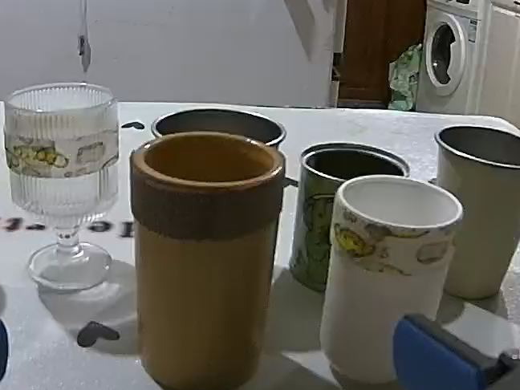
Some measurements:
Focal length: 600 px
**Question:** Give an estimate of the overall length of the white cup at (395, 229). [centimeters] Roughly is fine.
**Answer:** about 11 centimeters

**Question:** which is deeper the beige cup at (493, 170) or the white cup at (395, 229)
**Answer:** the beige cup

**Question:** i need the depth for the tan cup at (203, 192)
[centimeters] Roughly is fine.
**Answer:** about 25 centimeters

